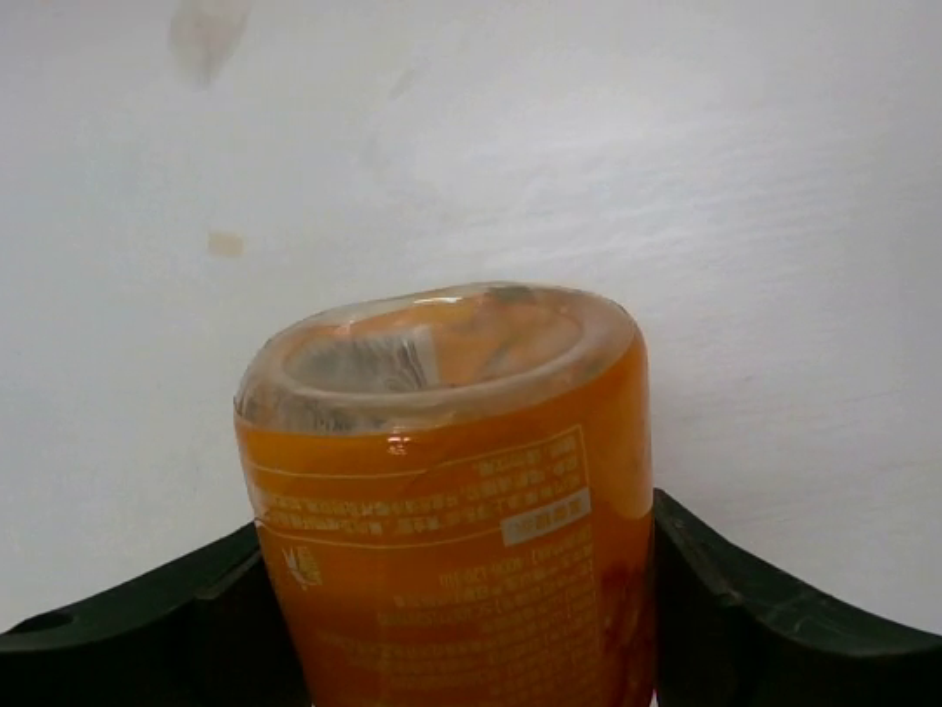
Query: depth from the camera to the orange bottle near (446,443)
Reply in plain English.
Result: The camera is 8 cm from the orange bottle near (446,443).
